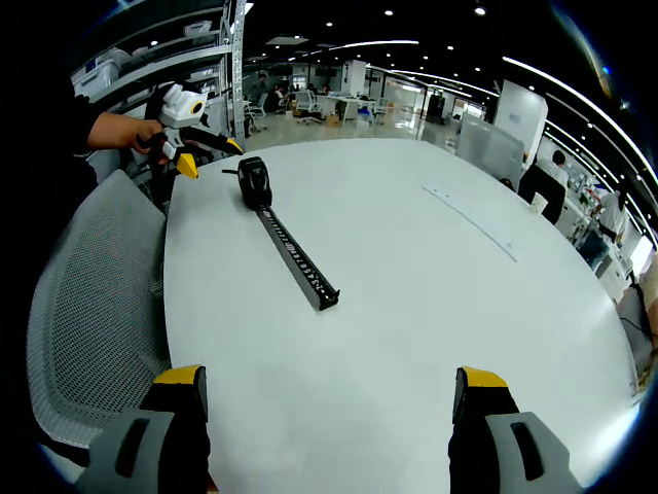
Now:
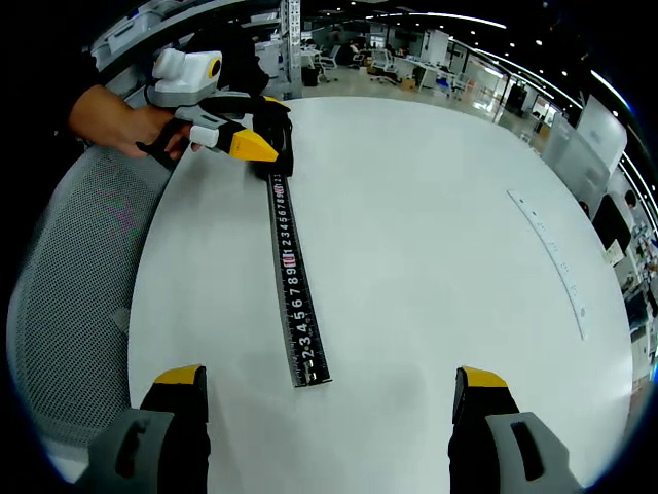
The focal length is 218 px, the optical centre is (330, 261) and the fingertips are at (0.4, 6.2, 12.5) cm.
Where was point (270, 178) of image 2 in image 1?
[259, 207]
